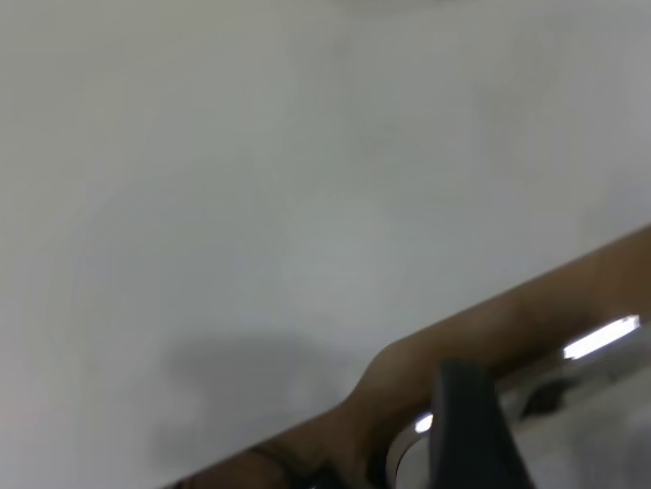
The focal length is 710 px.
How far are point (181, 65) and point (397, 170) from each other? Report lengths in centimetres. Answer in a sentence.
The Euclidean distance from point (181, 65) to point (397, 170) measures 18.8 cm.

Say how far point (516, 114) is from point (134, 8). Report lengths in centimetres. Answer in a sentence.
Taking depth into account, point (516, 114) and point (134, 8) are 31.3 cm apart.

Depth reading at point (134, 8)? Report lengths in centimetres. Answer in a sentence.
Point (134, 8) sits 56.0 cm from the camera.

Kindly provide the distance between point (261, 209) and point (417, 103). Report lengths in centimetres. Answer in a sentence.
Measured in 3D, the distance from point (261, 209) to point (417, 103) is 14.9 cm.

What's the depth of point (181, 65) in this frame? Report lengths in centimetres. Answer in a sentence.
Judging by eye, point (181, 65) is 55.8 cm from the camera.

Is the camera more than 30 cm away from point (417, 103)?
Yes

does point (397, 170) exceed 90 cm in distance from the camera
No

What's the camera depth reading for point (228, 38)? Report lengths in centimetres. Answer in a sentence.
The depth of point (228, 38) is 56.2 cm.

